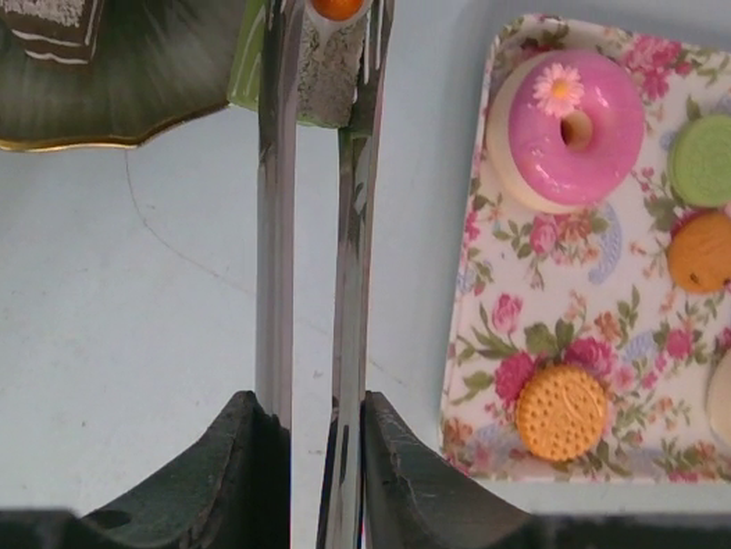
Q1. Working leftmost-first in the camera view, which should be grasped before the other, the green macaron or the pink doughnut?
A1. The pink doughnut

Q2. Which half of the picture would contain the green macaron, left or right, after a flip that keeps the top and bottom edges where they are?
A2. Left

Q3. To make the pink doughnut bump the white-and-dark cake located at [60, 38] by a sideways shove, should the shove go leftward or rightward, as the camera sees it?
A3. Leftward

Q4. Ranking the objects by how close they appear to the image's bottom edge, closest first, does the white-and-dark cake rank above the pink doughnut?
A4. No

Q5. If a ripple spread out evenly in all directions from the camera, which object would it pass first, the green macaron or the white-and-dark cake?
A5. The white-and-dark cake

